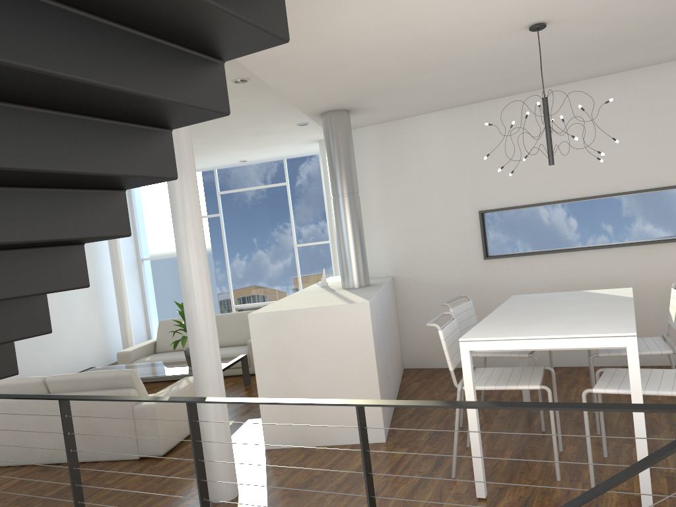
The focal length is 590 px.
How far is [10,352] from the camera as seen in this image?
242 centimetres

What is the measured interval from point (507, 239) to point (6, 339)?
3812 millimetres

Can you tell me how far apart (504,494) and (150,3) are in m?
2.38

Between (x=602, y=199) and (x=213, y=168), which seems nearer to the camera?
(x=602, y=199)

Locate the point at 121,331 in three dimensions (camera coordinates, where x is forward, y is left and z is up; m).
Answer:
(7.45, 2.76, -0.80)

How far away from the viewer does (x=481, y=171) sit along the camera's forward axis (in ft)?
15.8

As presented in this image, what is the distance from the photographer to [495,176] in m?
4.77

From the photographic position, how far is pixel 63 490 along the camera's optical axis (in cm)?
332

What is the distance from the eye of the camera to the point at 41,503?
3.18 m

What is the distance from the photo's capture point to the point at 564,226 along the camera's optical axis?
15.3 ft

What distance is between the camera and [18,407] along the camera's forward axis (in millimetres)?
3820

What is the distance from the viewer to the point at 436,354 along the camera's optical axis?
5148 mm

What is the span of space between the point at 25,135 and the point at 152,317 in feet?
24.1

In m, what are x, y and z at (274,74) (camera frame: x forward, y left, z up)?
(3.32, 0.36, 1.10)

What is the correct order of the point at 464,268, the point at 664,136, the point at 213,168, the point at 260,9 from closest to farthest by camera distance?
1. the point at 260,9
2. the point at 664,136
3. the point at 464,268
4. the point at 213,168

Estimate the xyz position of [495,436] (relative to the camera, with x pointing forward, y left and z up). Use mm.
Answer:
(3360, -904, -960)

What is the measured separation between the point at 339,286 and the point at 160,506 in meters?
2.35

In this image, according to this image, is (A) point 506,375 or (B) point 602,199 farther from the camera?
(B) point 602,199

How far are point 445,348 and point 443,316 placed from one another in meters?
2.27

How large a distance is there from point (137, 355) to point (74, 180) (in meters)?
4.80

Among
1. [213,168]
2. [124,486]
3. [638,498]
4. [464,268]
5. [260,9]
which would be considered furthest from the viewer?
[213,168]

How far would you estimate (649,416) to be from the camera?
3.38 m

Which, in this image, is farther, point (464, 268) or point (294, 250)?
point (294, 250)
